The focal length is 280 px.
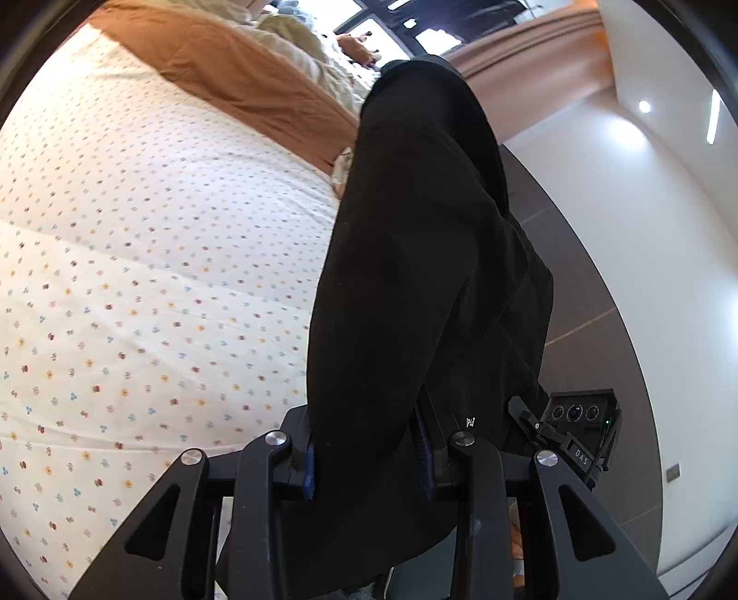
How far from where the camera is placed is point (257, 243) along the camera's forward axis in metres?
0.407

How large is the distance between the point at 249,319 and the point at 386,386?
28.3 centimetres

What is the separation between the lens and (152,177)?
290 millimetres

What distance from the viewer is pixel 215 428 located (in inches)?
9.32

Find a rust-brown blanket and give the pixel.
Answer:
(240,78)

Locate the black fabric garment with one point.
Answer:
[415, 286]

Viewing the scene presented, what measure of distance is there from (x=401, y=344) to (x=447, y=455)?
1.53 inches

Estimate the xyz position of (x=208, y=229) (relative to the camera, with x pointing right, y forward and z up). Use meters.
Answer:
(-0.222, 0.343, 0.117)

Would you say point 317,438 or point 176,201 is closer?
point 317,438

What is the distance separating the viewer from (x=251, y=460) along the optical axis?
0.067m

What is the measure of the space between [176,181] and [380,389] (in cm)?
43.7

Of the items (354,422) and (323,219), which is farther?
(323,219)

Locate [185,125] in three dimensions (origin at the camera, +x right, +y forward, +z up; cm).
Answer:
(-35.6, 38.3, 37.0)

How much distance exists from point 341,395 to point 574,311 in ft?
5.076

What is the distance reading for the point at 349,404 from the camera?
0.296 ft

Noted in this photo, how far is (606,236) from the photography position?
1110 mm

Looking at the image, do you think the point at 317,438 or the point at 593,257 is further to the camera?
the point at 593,257

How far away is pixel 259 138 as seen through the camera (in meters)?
0.534

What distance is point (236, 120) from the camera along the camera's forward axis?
49.9 cm
